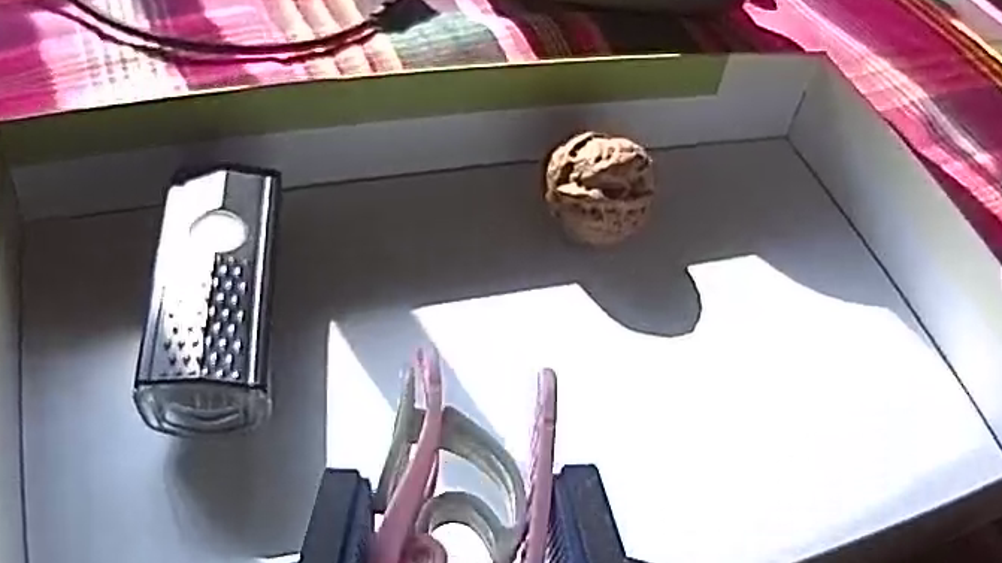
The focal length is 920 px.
Operator: From the camera's view, which side of the walnut at pixel (596, 188) faces away from the small metal grater at pixel (212, 305), left or right, so a sideways reach there won't hit the small metal grater at pixel (212, 305)?
A: right
B: left
Robot: A
Operator: After a horizontal mirror of the image, is the walnut at pixel (596, 188) found to the right or left of the small metal grater at pixel (212, 305)?
A: left
B: right
Robot: A
